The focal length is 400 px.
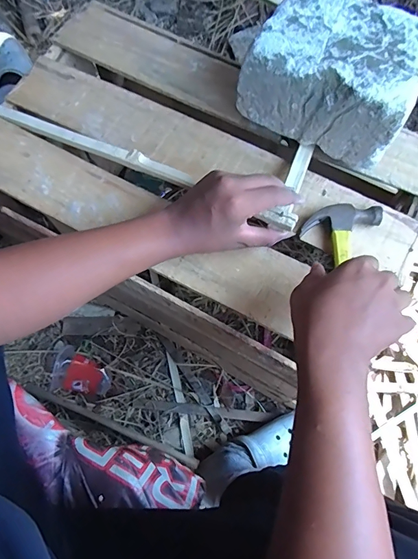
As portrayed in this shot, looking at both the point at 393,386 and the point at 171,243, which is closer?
the point at 171,243

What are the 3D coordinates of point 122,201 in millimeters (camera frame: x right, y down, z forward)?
(-110, -98, 506)

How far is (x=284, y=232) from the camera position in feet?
1.472

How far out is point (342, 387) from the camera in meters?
0.289

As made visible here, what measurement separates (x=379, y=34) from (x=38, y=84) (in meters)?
0.451

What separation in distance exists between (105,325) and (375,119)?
601mm

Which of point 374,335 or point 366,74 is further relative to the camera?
point 366,74

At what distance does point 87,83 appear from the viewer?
1.880 ft

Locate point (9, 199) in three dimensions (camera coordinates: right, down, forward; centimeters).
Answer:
(-25.7, -10.3, 51.4)

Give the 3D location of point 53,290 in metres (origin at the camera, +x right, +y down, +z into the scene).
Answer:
(-0.155, 0.011, 0.392)

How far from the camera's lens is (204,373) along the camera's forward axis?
79.7cm

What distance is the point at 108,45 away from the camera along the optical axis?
0.599 m

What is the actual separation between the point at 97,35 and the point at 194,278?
415 mm

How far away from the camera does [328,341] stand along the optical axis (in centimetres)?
31.2

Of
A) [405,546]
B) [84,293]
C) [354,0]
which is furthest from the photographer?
[354,0]

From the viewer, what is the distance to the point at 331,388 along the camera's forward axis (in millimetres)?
289

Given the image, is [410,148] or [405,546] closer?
[405,546]

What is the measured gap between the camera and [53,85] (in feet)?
1.861

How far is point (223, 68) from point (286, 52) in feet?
0.518

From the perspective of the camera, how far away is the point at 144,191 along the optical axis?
0.513m

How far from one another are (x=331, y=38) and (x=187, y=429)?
66.8 cm

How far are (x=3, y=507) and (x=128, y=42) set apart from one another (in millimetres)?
609

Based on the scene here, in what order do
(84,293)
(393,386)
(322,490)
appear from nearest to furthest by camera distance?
(322,490) → (84,293) → (393,386)
